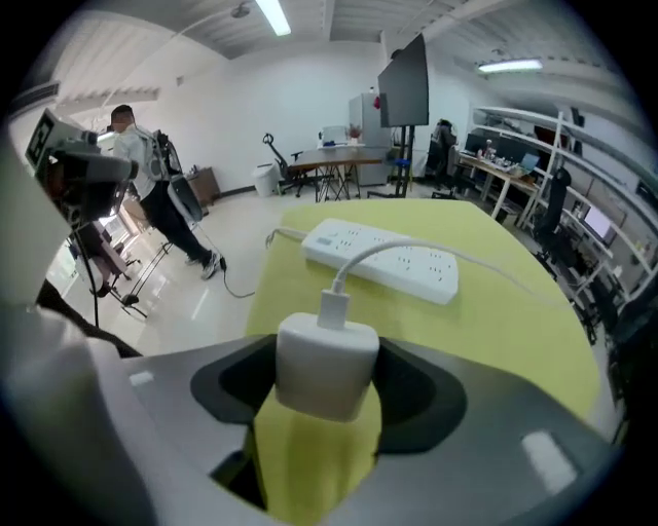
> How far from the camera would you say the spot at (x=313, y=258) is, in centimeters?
Close to 23.1 cm.
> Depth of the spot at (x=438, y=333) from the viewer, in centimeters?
It's about 14.2 cm away.
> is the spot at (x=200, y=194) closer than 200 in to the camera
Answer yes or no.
yes
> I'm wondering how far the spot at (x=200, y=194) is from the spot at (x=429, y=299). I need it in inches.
Roughly 150.4 in.
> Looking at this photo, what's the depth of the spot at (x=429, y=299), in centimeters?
It's 16.5 cm away.
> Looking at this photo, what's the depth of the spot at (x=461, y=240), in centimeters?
The camera is 25.0 cm from the spot at (x=461, y=240).
